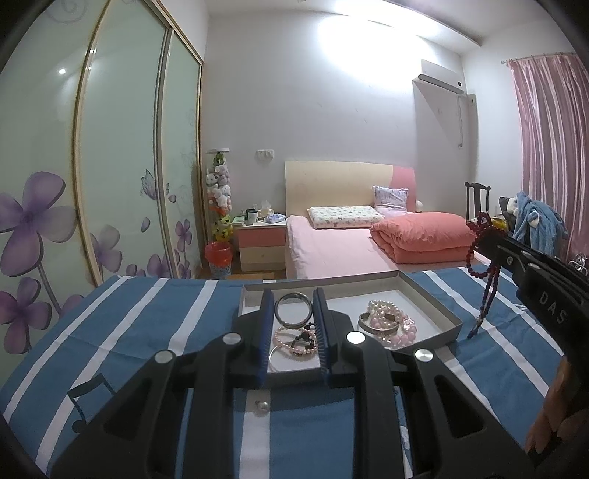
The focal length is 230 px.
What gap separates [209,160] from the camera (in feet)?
6.73

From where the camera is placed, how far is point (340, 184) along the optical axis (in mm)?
2237

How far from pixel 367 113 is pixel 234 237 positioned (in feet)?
6.34

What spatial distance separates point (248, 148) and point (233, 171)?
11.01 inches

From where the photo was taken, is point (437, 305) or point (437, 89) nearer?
point (437, 305)

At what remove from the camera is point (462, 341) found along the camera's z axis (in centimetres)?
25.9

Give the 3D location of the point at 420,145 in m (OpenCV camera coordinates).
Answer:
(1.512, -1.130, 2.229)

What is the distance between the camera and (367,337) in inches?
3.03

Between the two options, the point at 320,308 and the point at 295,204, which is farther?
the point at 295,204

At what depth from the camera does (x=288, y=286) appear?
0.41 m

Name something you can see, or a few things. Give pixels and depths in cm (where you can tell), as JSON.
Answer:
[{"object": "wardrobe doors", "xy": [122, 147], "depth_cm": 87.9}, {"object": "cloth", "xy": [155, 313], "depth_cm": 35.0}, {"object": "box", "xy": [434, 306], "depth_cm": 32.9}, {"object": "bangle", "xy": [293, 308]}, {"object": "bead bracelets", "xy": [390, 317]}]

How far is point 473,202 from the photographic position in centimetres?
204.3

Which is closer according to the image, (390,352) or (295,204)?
(390,352)

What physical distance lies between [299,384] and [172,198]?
1.68m

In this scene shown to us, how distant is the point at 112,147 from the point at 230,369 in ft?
4.14

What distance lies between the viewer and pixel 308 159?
221.6 cm

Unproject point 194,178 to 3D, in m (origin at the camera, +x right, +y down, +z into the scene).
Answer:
(-0.981, -0.611, 2.028)

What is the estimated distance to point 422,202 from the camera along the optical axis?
241.9cm
